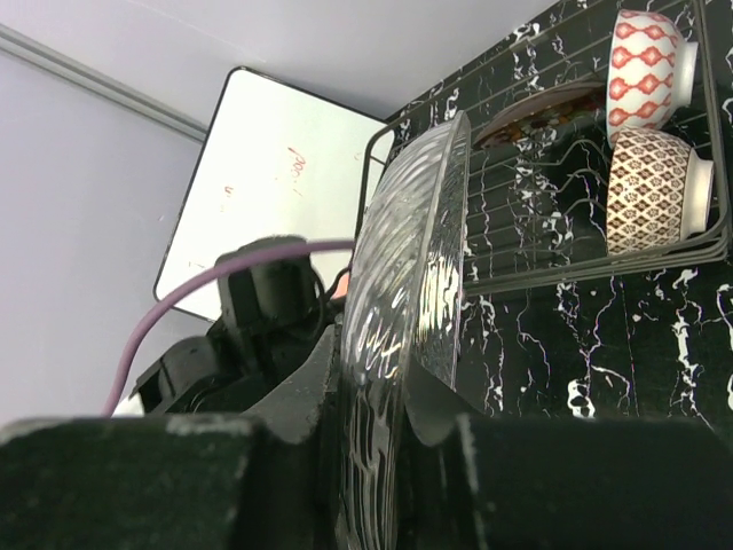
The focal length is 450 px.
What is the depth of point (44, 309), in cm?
66.5
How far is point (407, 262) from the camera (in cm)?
12.1
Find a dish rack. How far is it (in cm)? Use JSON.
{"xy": [535, 217], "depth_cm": 53.3}
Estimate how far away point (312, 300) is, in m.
0.340
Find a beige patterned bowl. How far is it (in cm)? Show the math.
Pixel: (660, 182)
Endpoints: (656, 246), (663, 131)
Size in pixels = √((663 − 656)² + (246 − 131)²) = 115 px
True size ≈ 9.0 cm
Depth = focal length × true size / size in pixels = 450 × 9.0 / 115 = 35.2 cm
